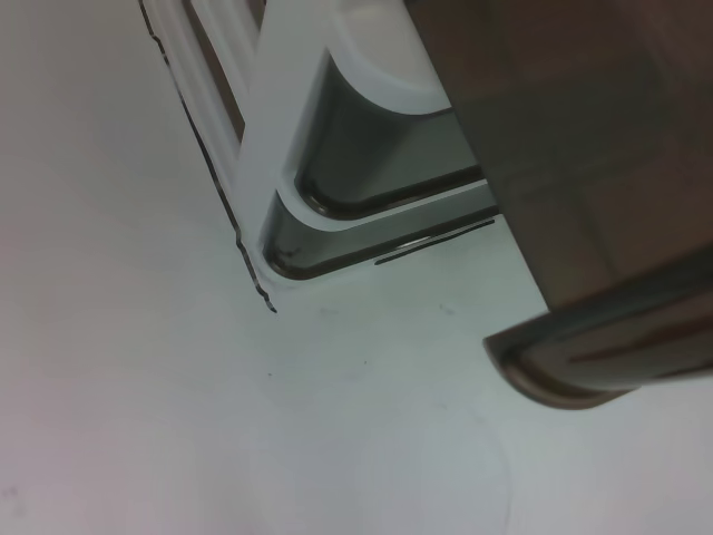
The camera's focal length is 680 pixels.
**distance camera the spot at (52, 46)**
33.3 cm

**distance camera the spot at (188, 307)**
32.5 cm

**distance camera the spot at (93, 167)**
32.8 cm

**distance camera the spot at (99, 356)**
31.7 cm

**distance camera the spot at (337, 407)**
32.8 cm

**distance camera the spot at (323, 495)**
32.1 cm

